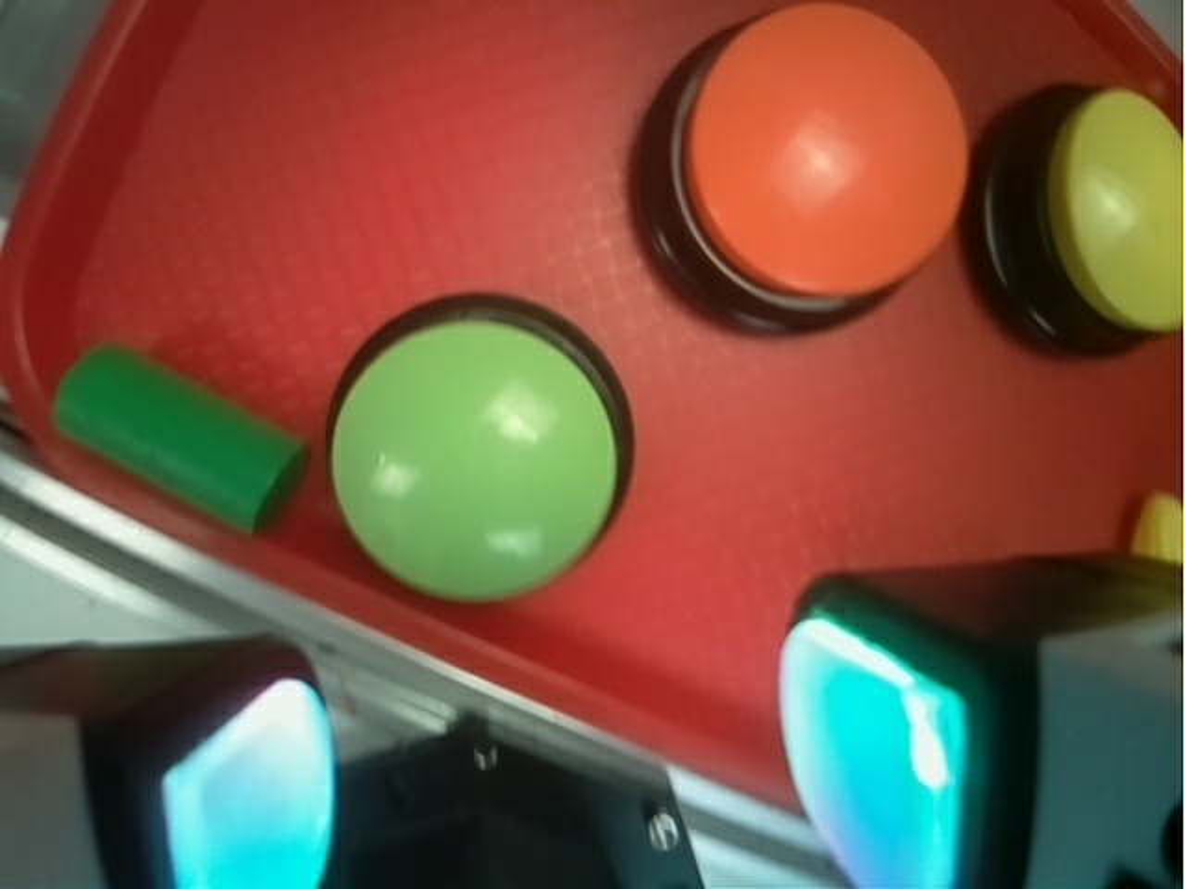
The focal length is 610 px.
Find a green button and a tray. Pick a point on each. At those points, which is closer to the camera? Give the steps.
Green button: pixel (474, 449), depth ≈ 14.6 cm
Tray: pixel (269, 175), depth ≈ 16.7 cm
Comparison: 14.6 < 16.7
Closer: green button
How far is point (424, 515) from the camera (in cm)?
14.9
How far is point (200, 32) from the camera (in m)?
0.160
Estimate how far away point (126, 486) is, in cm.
16.4
